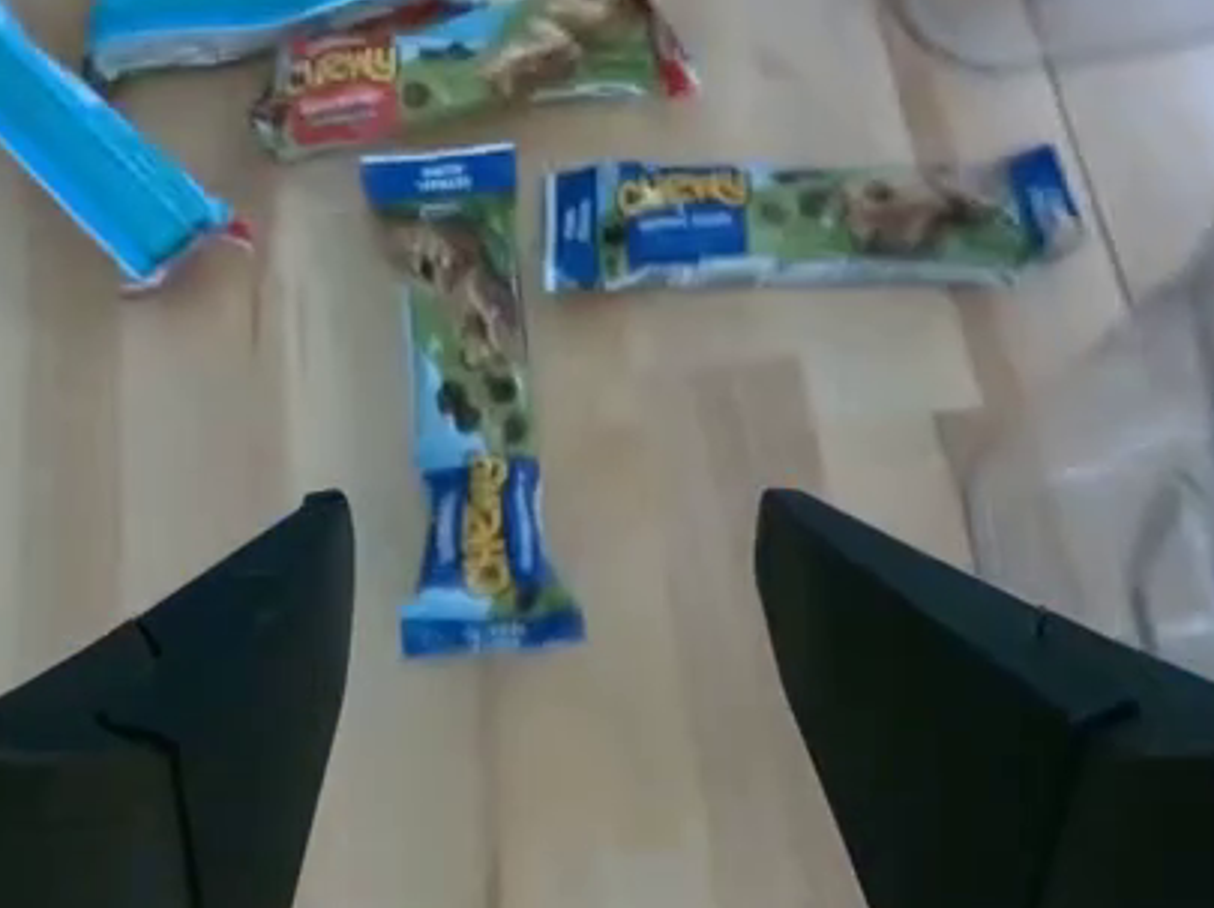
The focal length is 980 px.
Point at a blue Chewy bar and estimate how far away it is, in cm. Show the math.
Location: (136, 202)
Edge pixels: (25, 169), (97, 97)
Size in the image = √((97 − 25)² + (169 − 97)²) = 102 px
True size ≈ 2.7 cm
Depth = focal length × true size ÷ size in the image = 980 × 2.7 ÷ 102 = 25.9 cm
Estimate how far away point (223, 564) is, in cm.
8.7
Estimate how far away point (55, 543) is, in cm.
24.6
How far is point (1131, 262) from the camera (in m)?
0.258
